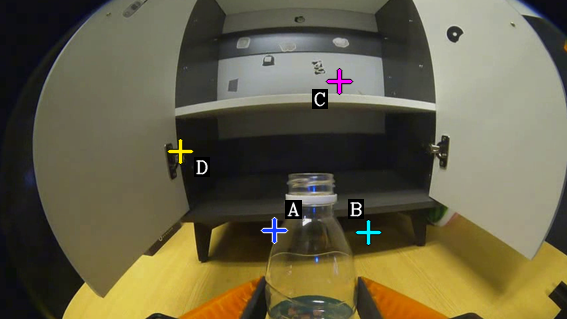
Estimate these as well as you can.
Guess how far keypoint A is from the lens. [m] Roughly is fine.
Roughly 0.48 meters.

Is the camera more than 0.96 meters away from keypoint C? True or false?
false

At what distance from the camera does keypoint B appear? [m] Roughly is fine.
0.43 meters, roughly.

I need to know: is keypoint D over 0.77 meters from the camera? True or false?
false

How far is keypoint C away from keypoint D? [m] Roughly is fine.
I'd say 0.47 meters.

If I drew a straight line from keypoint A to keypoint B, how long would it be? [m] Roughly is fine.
Roughly 0.22 meters in a straight line.

